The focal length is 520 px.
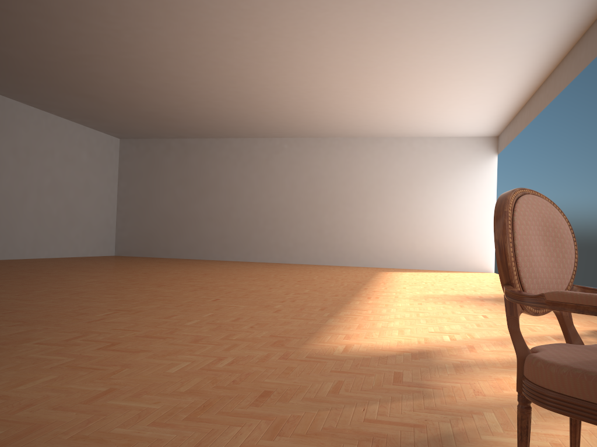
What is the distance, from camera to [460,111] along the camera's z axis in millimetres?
12487

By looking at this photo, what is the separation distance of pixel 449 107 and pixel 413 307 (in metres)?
7.55

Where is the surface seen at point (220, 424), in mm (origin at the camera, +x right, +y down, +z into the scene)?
(-307, 762, 2026)

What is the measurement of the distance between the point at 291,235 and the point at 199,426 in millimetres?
14361

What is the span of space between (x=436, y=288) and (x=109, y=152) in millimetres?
12508

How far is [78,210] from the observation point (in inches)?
615

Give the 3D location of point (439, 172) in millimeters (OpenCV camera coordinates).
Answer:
(4209, -1713, 15455)

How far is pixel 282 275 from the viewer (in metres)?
10.7

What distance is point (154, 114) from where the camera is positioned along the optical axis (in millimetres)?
13988

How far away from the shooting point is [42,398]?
2.25 meters

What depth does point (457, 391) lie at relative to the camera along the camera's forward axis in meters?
2.59

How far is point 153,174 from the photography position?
17.4 m

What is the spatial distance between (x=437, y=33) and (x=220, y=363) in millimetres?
6760

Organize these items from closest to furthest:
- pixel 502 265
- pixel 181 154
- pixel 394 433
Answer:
1. pixel 502 265
2. pixel 394 433
3. pixel 181 154

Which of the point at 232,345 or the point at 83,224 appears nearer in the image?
the point at 232,345

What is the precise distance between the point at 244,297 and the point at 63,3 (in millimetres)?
4960

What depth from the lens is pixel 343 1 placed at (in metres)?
7.01

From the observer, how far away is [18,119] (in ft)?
43.0

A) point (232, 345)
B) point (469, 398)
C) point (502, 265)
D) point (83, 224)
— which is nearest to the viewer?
point (502, 265)

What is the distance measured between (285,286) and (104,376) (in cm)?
567

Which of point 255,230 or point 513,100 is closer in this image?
point 513,100

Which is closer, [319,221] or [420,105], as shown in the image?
[420,105]

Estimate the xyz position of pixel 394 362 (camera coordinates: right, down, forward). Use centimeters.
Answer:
(59, 82, 319)
